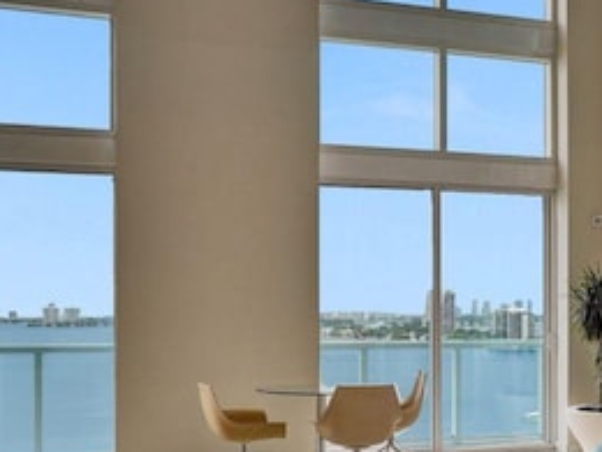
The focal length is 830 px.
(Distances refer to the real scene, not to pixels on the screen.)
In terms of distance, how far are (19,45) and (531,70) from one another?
14.5ft

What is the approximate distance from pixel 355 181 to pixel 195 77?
1.57 m

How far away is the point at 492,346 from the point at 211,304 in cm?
258

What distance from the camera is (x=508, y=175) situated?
24.7 feet

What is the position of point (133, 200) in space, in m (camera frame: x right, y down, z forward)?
(-1.29, -0.18, 6.82)

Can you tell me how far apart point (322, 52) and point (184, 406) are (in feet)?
10.7

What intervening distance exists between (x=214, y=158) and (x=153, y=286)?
44.4 inches

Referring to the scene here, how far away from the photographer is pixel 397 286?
7363 millimetres

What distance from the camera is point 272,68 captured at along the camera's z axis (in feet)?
23.2

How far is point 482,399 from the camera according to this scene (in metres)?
7.40

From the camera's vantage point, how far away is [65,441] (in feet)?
22.4

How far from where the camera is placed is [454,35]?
25.0ft

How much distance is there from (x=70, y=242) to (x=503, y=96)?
4.03 meters

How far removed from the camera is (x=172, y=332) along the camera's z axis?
22.2 ft

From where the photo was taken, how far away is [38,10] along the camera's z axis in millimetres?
7092

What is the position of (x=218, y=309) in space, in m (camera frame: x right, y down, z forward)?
(-0.64, 0.68, 6.84)

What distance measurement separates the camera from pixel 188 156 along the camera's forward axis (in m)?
6.91

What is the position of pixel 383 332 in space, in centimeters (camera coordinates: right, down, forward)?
(74, 95, 733)
